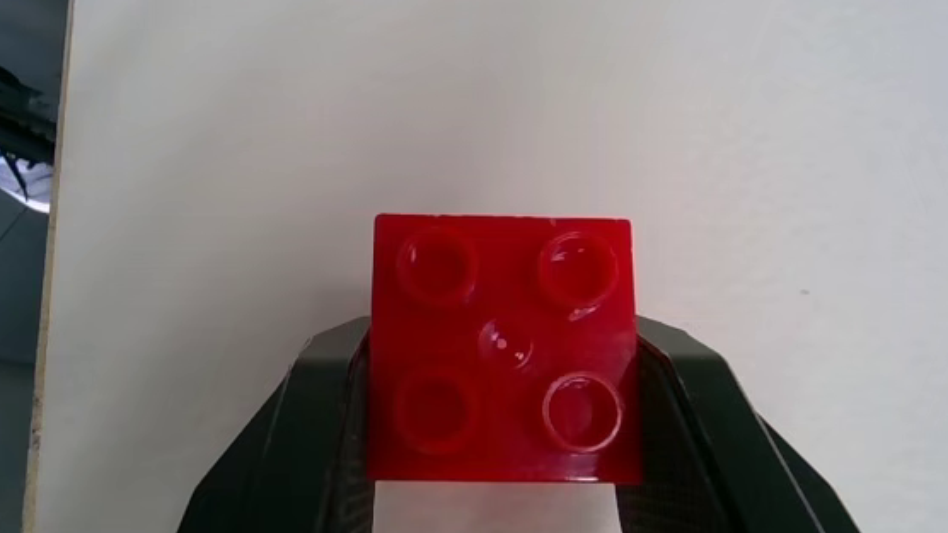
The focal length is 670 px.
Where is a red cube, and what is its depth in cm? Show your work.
Pixel: (502, 346)
Edges: (370, 346), (635, 351)
Size in the image = √((635 − 370)² + (351 − 346)²) = 265 px
True size ≈ 3.2 cm
Distance from the camera = focal length × true size ÷ size in the image = 670 × 3.2 ÷ 265 = 8.1 cm
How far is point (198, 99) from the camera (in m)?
0.134
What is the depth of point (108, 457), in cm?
11.1
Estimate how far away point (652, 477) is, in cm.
7.6
